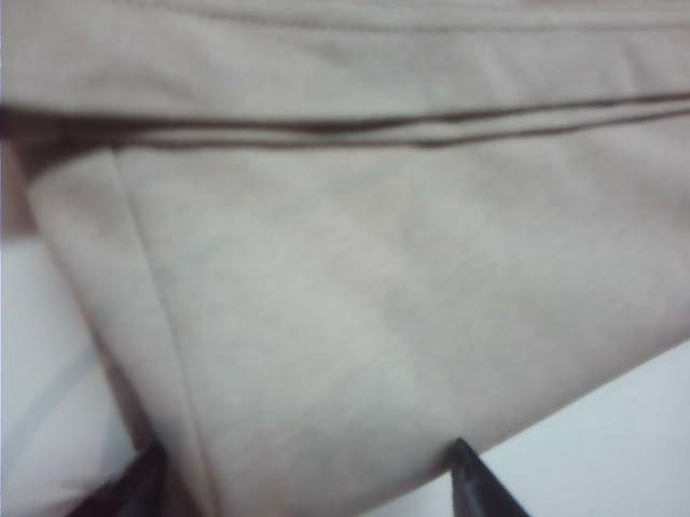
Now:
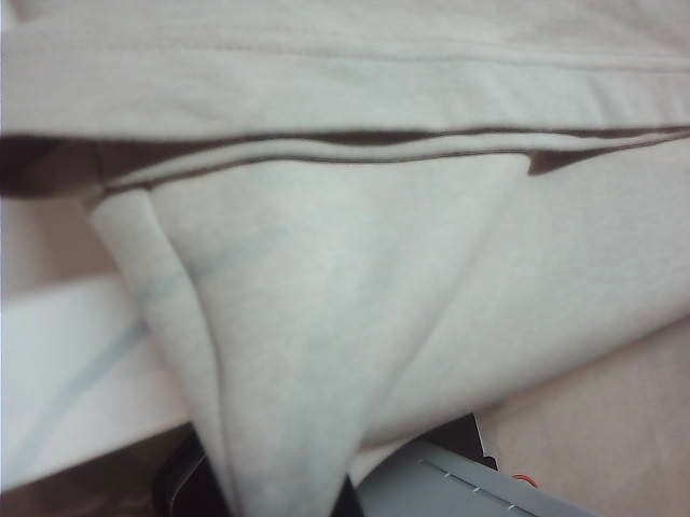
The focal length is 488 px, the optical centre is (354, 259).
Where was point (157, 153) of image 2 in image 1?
moved
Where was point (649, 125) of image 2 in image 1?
out of view
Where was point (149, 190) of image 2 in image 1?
moved
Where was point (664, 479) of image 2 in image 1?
out of view
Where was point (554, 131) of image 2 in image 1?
moved
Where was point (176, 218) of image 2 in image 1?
moved
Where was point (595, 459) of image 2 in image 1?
out of view
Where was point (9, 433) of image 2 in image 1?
out of view
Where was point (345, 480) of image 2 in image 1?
on the gripper
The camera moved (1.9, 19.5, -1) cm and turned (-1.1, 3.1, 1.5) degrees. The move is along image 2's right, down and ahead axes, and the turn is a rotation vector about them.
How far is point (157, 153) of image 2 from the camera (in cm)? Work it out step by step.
Match in image 1: it moved, so can't triangulate
Depth ≈ 11.1 cm
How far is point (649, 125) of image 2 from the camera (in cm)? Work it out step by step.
Match in image 1: out of view, so can't triangulate
Depth ≈ 17.0 cm
